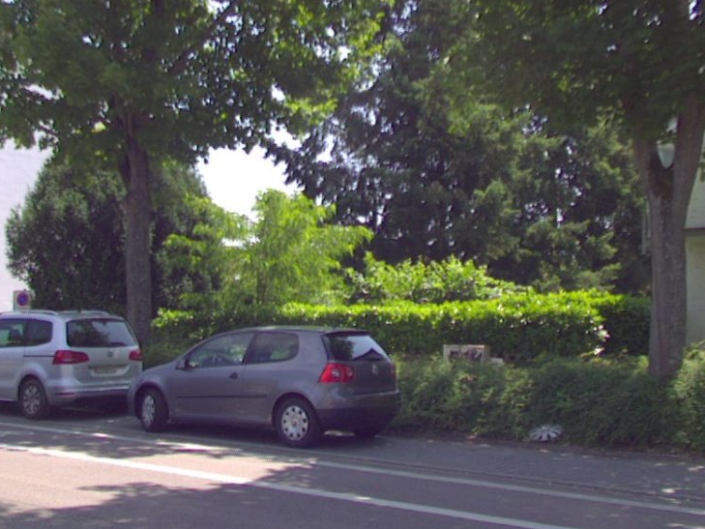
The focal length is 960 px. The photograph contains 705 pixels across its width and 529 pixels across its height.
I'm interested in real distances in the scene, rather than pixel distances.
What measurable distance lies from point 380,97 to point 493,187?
5.44m

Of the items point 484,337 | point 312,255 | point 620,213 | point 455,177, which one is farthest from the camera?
point 620,213

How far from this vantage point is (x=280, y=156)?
115ft

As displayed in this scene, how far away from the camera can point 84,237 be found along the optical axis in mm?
25356

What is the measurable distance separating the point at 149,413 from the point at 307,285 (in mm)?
9935

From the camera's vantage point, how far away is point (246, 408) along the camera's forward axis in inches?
483

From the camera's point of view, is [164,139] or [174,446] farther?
[164,139]

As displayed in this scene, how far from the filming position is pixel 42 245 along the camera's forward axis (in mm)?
23725

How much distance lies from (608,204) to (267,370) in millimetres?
33606

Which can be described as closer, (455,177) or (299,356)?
(299,356)

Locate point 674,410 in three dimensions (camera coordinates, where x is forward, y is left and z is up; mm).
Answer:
(11494, -3677, -1645)

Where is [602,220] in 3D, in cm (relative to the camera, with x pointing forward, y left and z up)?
(4280, -1059, 179)

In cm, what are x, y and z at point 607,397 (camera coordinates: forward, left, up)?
(1204, -307, -158)

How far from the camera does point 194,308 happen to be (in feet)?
81.3

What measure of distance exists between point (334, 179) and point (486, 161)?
18.4 feet

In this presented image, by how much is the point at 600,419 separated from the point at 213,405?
189 inches

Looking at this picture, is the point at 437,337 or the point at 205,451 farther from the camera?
the point at 437,337

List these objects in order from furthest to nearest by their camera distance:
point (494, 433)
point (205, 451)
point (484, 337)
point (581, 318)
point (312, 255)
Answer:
point (312, 255)
point (484, 337)
point (581, 318)
point (494, 433)
point (205, 451)

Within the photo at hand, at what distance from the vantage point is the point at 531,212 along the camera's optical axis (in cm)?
3815

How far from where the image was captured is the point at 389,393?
12.3 meters

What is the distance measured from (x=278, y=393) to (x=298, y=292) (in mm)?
11879

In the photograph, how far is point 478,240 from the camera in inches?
1334

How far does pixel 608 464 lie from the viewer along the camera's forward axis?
1061 cm
